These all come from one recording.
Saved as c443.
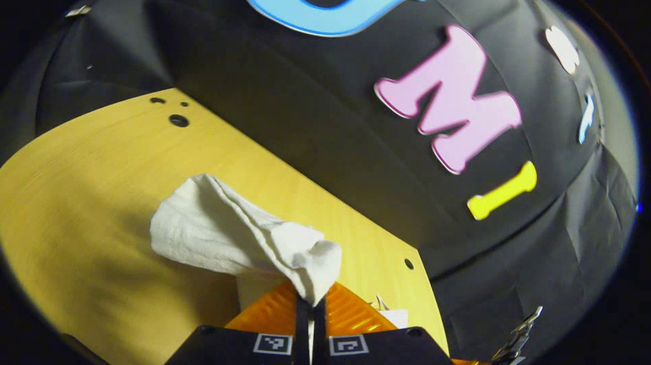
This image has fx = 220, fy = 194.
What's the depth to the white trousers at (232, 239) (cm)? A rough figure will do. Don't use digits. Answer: thirteen centimetres
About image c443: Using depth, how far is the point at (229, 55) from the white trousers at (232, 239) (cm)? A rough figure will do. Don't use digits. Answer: fifty centimetres
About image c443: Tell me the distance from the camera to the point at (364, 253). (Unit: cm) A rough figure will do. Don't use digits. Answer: fifty-eight centimetres
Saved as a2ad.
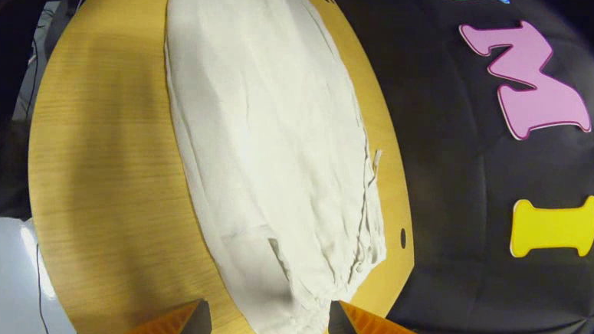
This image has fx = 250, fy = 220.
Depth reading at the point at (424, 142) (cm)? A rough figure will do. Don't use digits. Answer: sixty-seven centimetres
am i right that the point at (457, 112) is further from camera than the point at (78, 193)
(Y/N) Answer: Y
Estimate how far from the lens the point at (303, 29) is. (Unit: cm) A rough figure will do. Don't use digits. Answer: thirty-six centimetres
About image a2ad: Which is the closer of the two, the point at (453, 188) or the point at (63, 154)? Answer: the point at (63, 154)
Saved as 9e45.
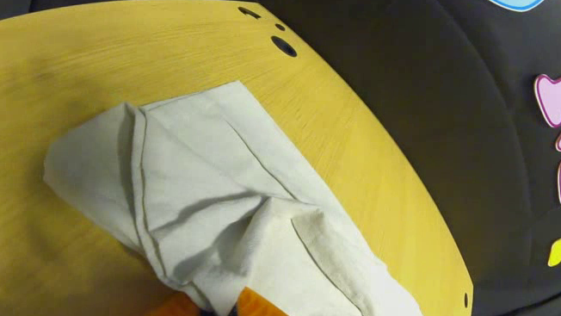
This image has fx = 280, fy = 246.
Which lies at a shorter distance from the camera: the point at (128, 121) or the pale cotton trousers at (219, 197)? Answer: the point at (128, 121)
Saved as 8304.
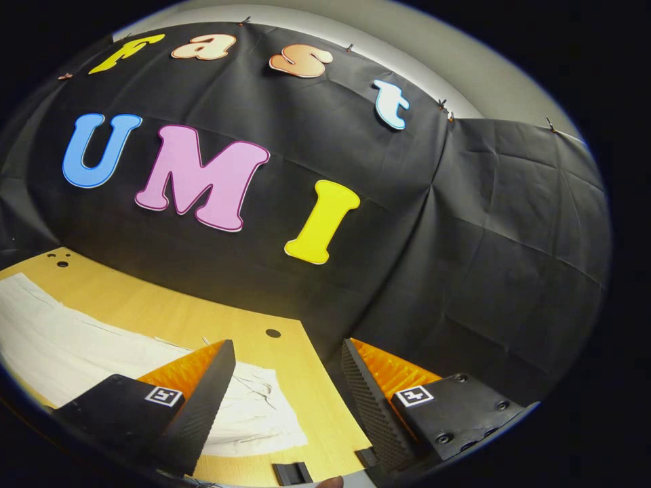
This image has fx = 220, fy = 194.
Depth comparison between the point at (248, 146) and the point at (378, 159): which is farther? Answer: the point at (378, 159)
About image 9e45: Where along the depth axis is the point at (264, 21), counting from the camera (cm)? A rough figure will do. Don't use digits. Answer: forty-six centimetres
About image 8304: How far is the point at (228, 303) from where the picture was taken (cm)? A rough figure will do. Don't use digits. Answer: seventy-five centimetres
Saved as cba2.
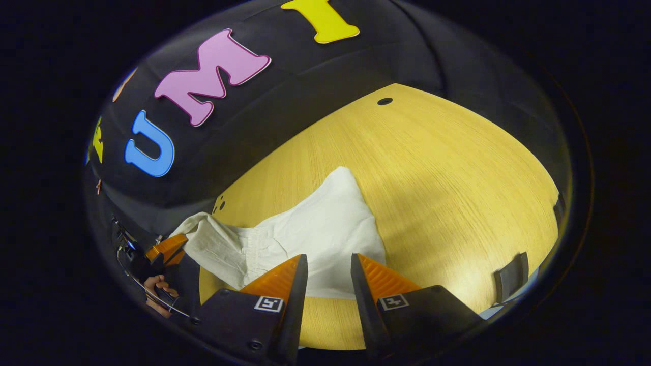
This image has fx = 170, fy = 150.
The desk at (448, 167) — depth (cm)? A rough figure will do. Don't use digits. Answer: twenty-two centimetres
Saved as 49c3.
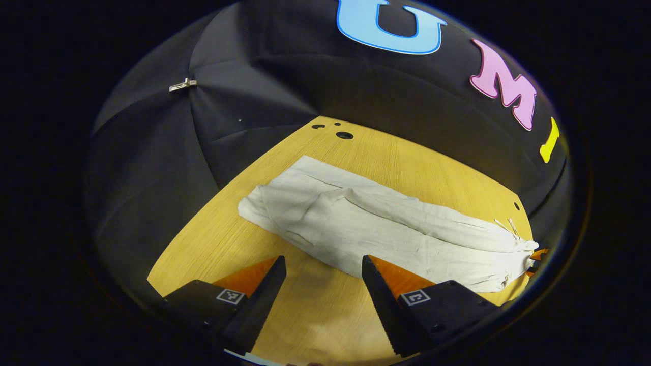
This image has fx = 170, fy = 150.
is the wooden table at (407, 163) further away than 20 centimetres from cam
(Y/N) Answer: Y
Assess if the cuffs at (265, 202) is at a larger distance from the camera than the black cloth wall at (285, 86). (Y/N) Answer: N
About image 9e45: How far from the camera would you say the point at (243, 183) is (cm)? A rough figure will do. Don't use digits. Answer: eighteen centimetres
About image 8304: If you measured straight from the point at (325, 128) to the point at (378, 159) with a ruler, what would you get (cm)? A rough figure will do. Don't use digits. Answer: twenty-five centimetres
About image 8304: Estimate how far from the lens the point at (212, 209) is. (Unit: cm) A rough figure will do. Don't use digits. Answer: sixty-three centimetres
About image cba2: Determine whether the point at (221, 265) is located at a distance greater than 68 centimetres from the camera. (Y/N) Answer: N
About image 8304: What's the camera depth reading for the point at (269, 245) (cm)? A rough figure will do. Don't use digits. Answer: seventy-four centimetres
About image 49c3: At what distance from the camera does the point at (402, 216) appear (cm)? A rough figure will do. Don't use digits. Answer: twenty-five centimetres
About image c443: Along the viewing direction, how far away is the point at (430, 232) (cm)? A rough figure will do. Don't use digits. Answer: seventy-four centimetres
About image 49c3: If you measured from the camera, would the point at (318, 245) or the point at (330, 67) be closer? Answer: the point at (318, 245)
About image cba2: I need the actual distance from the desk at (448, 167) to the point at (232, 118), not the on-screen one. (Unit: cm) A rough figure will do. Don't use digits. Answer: sixty-seven centimetres
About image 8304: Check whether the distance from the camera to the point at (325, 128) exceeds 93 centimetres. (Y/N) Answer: N
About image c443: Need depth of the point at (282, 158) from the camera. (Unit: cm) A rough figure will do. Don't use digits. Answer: sixty-three centimetres
